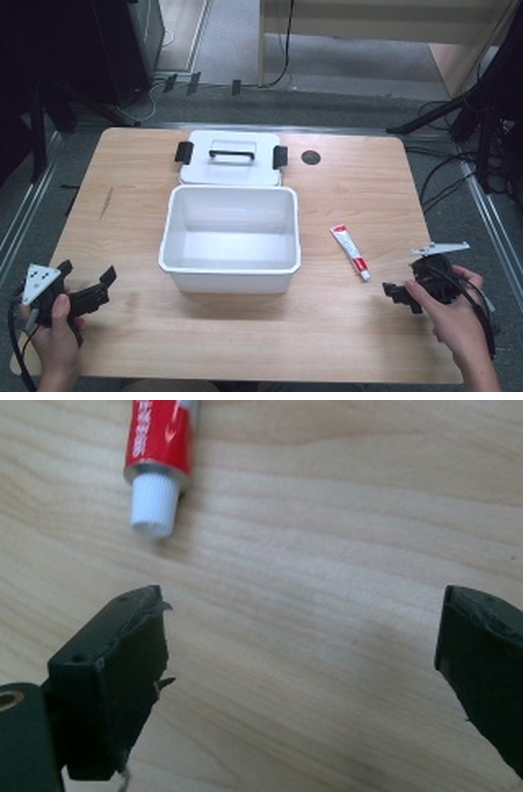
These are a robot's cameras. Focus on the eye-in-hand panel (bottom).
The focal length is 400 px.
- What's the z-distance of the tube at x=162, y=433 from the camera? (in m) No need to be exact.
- about 0.13 m
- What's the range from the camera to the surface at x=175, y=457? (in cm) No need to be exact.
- about 12 cm
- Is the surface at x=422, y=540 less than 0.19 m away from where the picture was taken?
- yes
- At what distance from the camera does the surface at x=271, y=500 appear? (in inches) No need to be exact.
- about 5 in
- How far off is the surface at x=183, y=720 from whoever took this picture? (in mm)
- about 127 mm
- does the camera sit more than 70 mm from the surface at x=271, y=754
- yes
